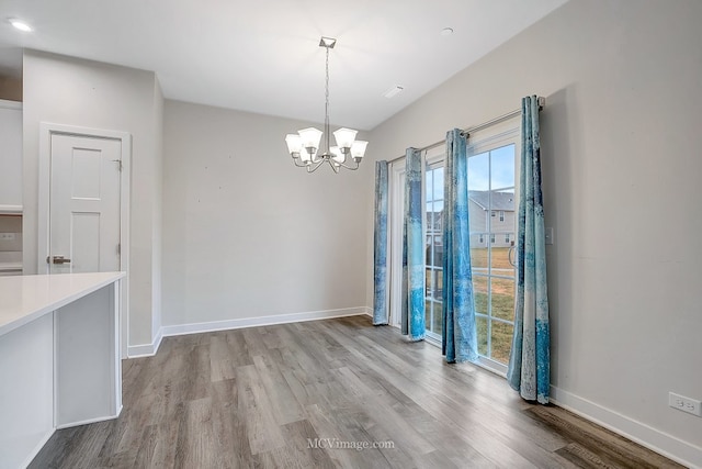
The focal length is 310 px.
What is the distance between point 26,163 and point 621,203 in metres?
4.93

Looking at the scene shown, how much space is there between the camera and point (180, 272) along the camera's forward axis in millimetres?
3924

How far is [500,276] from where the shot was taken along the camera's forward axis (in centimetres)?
288

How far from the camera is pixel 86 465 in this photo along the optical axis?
5.52 feet

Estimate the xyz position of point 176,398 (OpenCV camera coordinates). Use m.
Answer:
(-1.37, 1.28, 2.39)

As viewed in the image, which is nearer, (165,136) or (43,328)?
(43,328)

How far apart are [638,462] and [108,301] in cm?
340

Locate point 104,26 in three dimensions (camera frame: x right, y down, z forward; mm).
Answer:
(-2061, -1735, 2557)

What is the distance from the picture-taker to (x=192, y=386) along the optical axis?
259 centimetres

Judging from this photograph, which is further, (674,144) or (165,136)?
(165,136)

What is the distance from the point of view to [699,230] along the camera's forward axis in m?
1.66

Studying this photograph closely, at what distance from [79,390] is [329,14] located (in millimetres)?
3248

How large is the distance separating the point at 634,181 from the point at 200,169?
433 centimetres

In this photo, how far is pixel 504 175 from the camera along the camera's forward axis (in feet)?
9.41

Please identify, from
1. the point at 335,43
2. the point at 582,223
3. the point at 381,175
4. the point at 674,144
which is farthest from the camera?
the point at 381,175

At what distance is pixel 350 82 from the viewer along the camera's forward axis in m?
3.47

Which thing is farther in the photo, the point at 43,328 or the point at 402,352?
the point at 402,352

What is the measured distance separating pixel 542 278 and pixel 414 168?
2012 mm

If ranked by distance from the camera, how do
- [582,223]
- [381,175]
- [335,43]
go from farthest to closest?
1. [381,175]
2. [335,43]
3. [582,223]

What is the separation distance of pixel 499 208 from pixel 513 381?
1.50m

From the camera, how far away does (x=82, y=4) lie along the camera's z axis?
7.62 feet

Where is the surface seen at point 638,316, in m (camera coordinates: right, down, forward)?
(1.79, 0.51, 1.90)

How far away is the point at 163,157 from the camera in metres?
3.84
